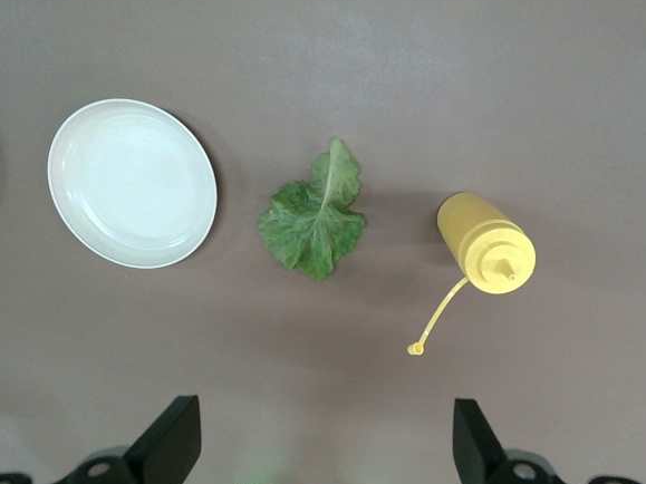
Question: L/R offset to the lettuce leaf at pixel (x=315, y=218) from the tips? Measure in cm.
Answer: Left: 3.9 centimetres.

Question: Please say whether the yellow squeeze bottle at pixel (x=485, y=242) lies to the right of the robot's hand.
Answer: Yes.

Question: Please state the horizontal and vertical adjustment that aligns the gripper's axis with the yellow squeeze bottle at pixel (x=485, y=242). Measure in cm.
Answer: Right: 12.1 centimetres / up: 4.4 centimetres.

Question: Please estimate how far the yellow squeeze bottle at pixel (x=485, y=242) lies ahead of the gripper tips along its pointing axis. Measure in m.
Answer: 0.212 metres.

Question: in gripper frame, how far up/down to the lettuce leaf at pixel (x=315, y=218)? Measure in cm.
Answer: Up: 6.0 centimetres.

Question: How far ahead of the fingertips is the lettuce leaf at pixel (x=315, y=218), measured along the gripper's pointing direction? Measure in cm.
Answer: 36.0 centimetres.

